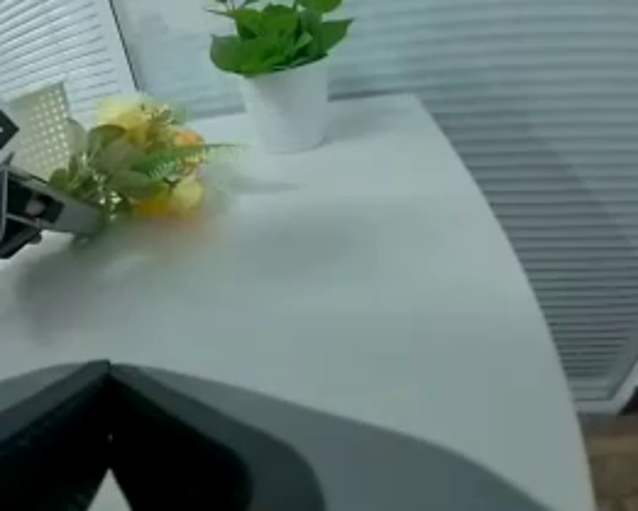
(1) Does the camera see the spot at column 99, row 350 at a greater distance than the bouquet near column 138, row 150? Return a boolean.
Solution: false
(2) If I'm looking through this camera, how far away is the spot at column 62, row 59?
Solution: Approximately 535 mm.
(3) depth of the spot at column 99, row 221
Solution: About 281 mm from the camera.
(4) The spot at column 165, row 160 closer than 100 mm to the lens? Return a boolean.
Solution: false
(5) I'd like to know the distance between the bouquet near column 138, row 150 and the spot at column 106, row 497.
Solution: approx 262 mm
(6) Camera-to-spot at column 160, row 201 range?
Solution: 318 mm or so.
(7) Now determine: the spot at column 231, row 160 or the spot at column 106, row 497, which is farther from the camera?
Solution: The spot at column 231, row 160.
